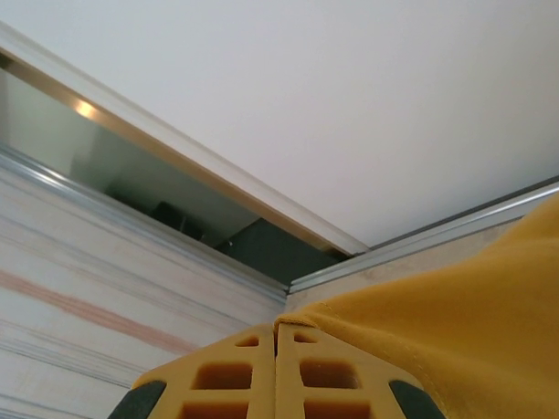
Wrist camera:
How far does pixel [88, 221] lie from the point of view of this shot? 87.2cm
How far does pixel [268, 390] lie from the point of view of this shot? 6.1cm
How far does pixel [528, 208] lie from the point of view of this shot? 57.5cm
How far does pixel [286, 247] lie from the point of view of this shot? 293.2cm
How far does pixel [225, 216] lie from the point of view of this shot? 360.7cm
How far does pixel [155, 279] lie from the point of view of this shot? 91.5cm
